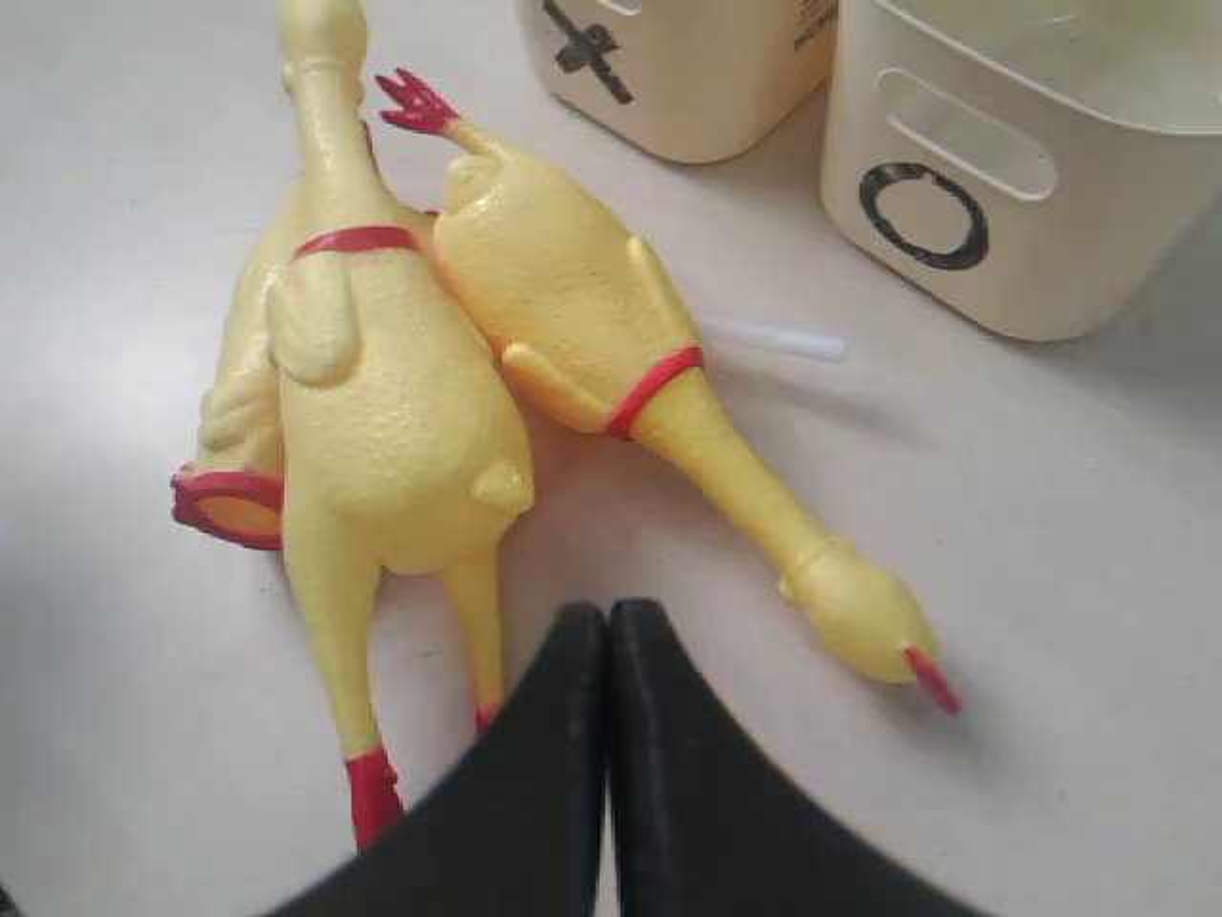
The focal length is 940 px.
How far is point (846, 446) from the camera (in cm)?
42.4
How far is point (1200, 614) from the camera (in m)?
0.379
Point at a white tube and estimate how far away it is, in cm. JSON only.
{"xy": [753, 335], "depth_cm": 44.6}
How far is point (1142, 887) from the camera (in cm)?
33.3
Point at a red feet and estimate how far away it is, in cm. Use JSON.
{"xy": [426, 113], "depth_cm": 45.5}
